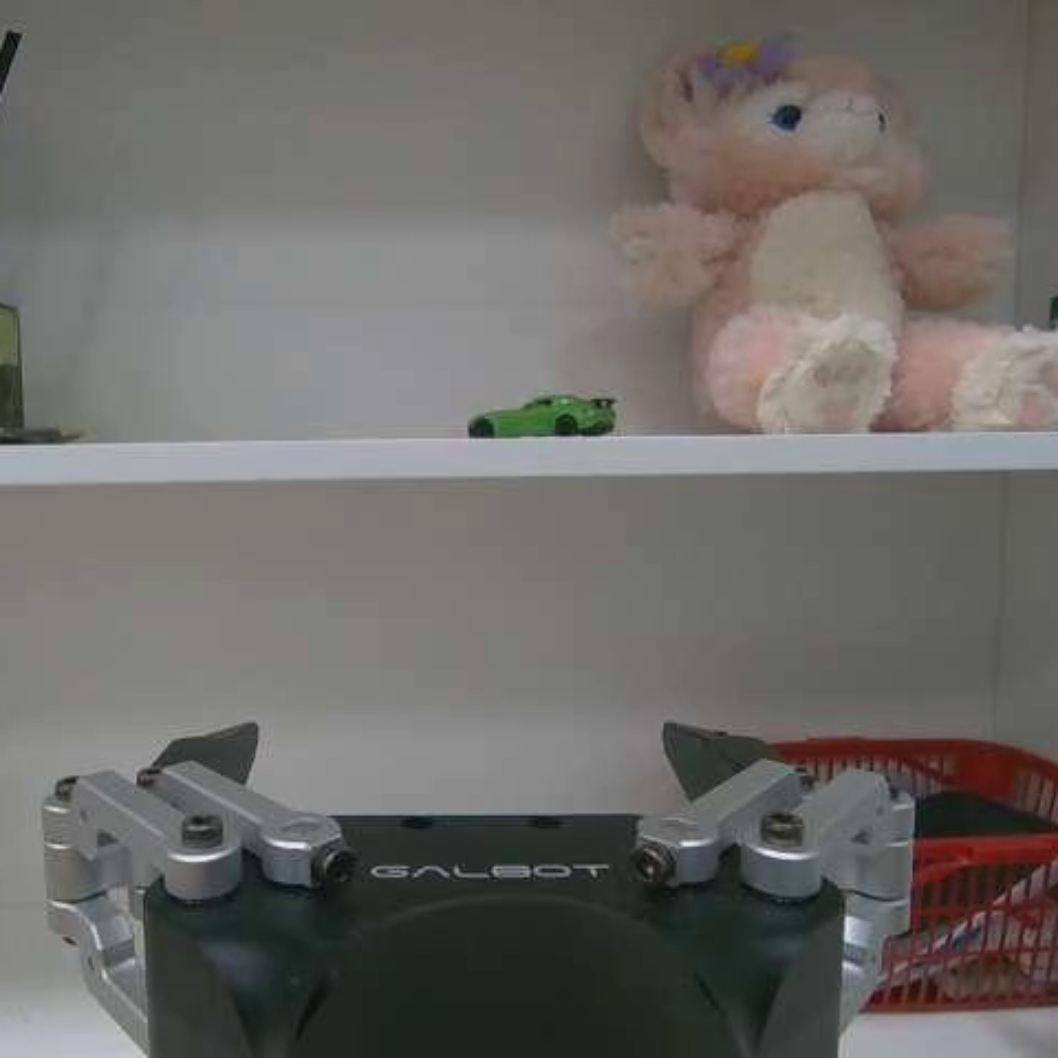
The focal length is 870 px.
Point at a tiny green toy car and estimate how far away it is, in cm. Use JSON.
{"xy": [549, 417], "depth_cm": 46.0}
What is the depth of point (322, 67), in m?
0.610
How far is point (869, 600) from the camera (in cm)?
66.2
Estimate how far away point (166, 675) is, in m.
0.646
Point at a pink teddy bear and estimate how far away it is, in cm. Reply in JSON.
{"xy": [794, 159], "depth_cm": 52.6}
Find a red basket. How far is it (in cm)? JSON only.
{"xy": [984, 946], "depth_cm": 51.3}
